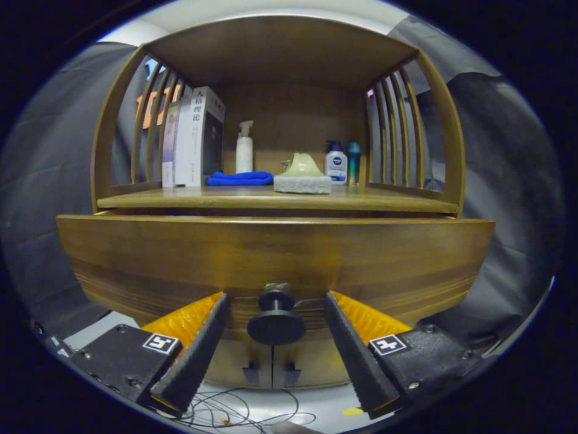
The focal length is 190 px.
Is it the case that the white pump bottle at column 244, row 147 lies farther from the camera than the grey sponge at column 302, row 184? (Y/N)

Y

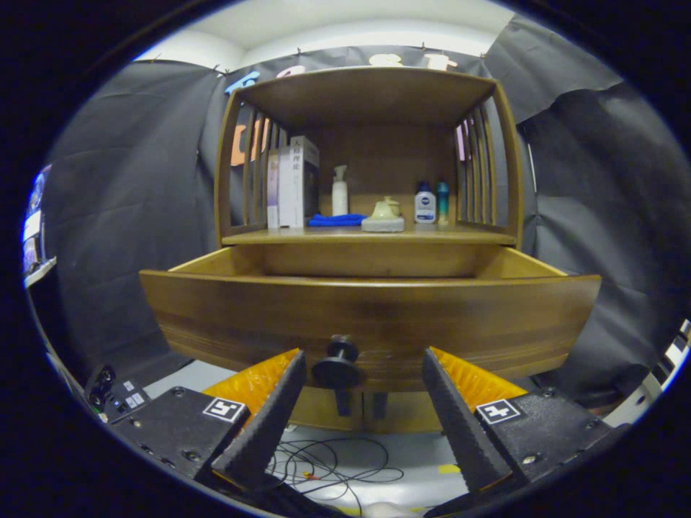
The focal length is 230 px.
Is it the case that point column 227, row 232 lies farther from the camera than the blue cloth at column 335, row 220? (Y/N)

N

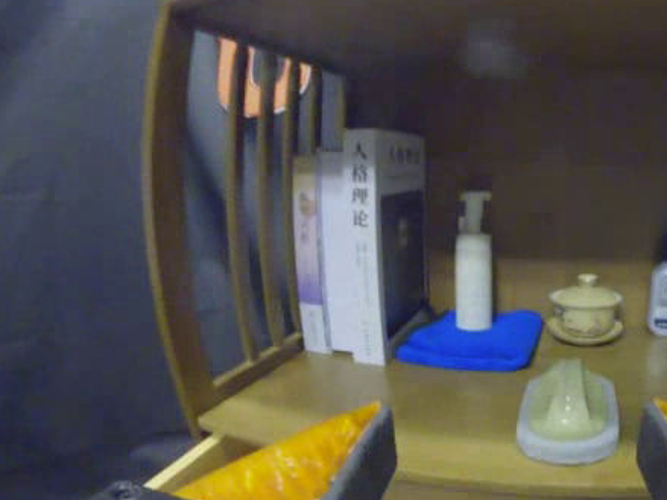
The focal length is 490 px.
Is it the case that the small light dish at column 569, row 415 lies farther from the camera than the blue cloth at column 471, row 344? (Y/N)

N

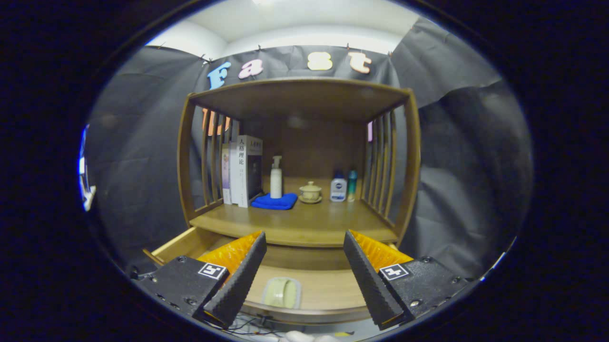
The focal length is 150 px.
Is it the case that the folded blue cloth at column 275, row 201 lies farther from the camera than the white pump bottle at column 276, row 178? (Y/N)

N

